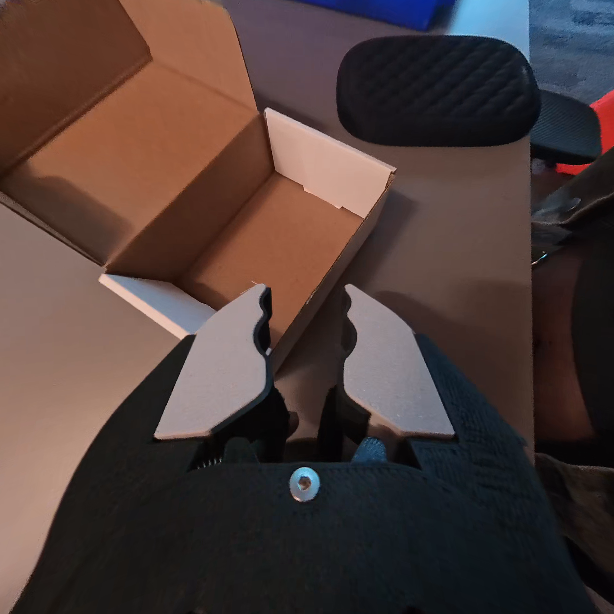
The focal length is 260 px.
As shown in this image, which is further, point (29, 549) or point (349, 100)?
point (349, 100)

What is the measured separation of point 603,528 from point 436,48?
397 millimetres

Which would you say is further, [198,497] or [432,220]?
[432,220]

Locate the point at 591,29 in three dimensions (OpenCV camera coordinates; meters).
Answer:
(1.558, -1.521, 1.411)

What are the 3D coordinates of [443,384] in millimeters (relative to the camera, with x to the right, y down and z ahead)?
(39, 22, 74)

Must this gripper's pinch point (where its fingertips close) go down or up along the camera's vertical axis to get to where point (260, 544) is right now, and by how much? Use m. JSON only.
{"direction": "down", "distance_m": 0.049}

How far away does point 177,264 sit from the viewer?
0.622ft

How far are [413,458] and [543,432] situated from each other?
0.23 metres

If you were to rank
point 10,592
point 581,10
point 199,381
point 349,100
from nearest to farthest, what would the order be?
point 199,381, point 10,592, point 349,100, point 581,10

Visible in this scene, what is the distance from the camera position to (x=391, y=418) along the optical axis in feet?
0.21

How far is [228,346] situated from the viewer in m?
0.09

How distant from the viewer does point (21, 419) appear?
0.17m

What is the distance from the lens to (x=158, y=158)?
0.17 metres

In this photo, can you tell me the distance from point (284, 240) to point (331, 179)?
0.06 m

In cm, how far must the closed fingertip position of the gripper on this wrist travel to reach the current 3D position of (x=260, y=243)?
8.5

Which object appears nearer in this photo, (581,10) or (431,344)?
(431,344)

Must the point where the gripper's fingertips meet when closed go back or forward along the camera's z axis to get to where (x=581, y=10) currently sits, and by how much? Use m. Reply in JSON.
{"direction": "forward", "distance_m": 1.319}

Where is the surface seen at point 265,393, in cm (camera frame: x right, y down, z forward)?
(-1.2, 2.4, 7.1)

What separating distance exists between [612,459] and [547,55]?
212.5 cm

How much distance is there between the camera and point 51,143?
17.2 cm

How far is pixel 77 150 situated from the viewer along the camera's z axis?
0.558 ft

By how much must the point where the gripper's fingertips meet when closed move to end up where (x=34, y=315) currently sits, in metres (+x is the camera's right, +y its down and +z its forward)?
(-0.204, 0.016, 0.050)

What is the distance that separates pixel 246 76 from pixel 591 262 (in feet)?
1.01

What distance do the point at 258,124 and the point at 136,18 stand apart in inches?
4.23

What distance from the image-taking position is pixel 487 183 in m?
0.23

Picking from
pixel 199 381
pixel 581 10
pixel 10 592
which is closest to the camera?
pixel 199 381

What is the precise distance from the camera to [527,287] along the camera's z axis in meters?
0.20
